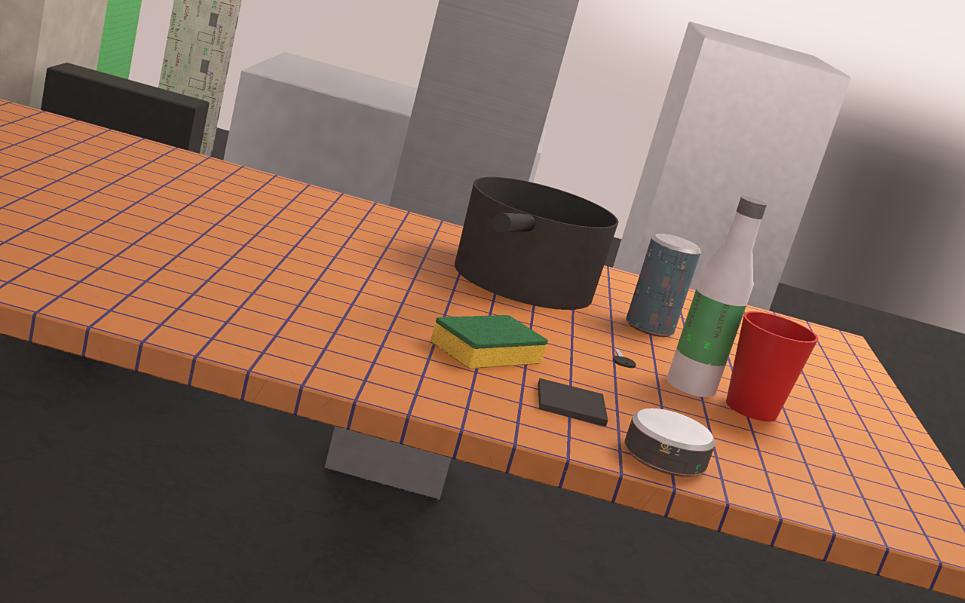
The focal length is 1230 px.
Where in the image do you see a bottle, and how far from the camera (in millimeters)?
[718, 307], 1390 millimeters

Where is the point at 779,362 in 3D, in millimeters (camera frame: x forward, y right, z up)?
(1368, 329, -68)

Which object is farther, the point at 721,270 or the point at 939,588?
the point at 721,270

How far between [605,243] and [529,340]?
29.1 cm

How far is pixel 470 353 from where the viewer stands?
131.2 cm

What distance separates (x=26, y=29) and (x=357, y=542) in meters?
1.838

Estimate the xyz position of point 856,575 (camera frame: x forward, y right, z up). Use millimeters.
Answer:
(3174, 961, -705)

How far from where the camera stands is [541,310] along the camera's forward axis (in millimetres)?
1573

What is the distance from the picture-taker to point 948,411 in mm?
4730

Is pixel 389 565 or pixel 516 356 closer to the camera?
pixel 516 356

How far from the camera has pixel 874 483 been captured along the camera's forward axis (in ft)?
4.295

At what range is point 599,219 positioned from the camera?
1.698 m

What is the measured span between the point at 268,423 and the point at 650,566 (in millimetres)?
1010

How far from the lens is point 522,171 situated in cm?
271.7

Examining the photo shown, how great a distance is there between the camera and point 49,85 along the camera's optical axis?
337.3 cm

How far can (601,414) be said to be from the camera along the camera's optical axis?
127.1cm

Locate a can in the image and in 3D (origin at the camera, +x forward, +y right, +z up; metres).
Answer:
(663,285), at (1.572, 0.230, 0.021)

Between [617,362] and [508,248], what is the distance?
22.0 cm
